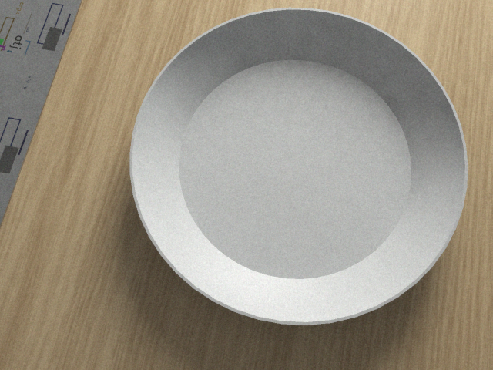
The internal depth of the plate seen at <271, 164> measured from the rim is 19mm.
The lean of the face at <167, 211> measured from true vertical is 52 deg.
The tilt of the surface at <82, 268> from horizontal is 0 deg.
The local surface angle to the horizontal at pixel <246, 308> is 46 deg.
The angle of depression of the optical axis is 73 deg.
